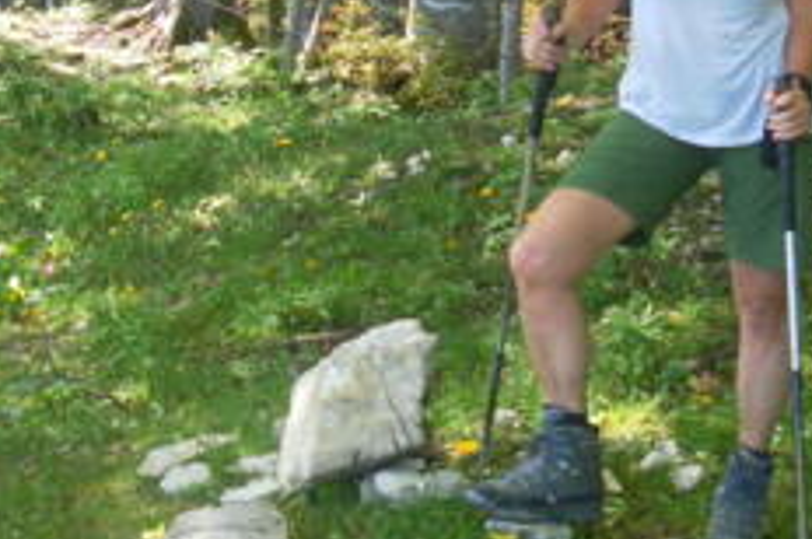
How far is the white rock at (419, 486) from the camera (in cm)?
422.0
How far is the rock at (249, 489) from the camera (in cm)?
433.0
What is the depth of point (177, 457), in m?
4.320
